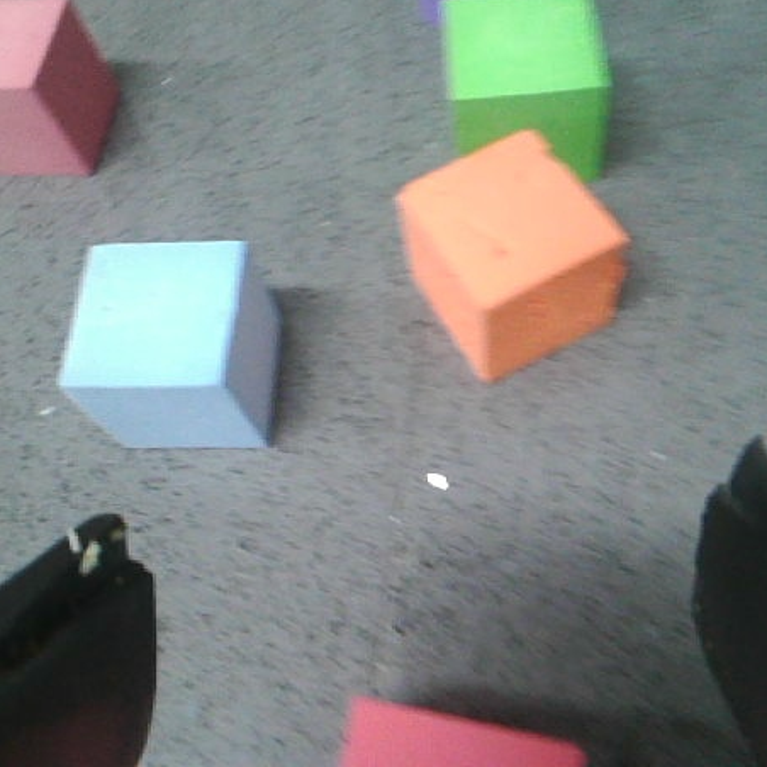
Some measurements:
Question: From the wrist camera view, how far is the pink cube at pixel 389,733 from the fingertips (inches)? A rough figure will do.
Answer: 5in

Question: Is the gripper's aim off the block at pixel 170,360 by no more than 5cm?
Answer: no

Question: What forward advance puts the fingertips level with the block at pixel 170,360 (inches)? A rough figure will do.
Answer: 7in

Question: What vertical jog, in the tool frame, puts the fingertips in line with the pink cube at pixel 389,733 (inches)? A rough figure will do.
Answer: down: 4in

